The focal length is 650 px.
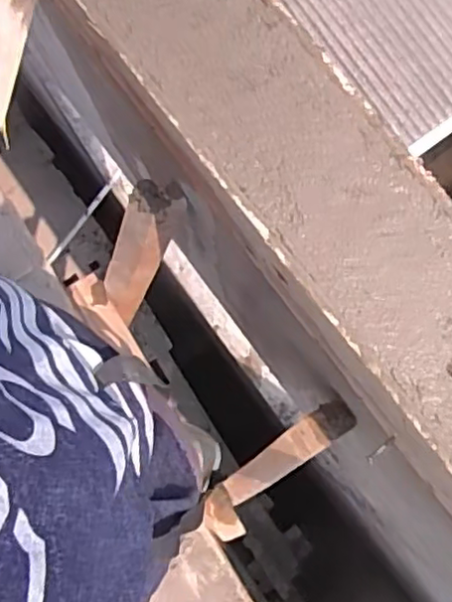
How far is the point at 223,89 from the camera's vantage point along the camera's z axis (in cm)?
48.5

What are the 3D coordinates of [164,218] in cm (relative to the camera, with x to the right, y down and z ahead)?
(-7.4, -10.4, 78.5)

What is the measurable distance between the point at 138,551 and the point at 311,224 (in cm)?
25.3

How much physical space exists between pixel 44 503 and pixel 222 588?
160.4 cm

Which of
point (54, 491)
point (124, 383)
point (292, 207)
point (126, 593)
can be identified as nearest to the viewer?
point (54, 491)

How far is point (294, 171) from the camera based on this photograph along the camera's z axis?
1.559ft

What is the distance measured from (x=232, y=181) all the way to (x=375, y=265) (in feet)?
0.391

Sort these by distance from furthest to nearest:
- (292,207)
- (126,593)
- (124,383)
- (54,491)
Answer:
(124,383) → (292,207) → (126,593) → (54,491)

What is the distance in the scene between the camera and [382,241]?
46.5 centimetres

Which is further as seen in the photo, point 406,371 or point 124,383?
point 124,383

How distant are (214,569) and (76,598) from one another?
1560mm

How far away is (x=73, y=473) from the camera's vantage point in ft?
1.137

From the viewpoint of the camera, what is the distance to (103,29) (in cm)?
49.1

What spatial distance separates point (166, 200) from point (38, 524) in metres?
0.517

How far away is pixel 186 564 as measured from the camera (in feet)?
5.889

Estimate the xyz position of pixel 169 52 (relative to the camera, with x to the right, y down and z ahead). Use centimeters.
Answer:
(-4.3, -19.3, 48.9)

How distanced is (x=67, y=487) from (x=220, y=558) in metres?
1.580

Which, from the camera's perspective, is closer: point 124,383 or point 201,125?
point 201,125

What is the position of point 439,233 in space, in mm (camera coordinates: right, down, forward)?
(154, -50, 463)

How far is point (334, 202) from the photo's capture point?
47.1 cm

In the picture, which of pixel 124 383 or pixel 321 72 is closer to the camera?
pixel 321 72

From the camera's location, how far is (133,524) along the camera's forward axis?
45.1 cm

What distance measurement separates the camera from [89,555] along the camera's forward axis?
0.351 m
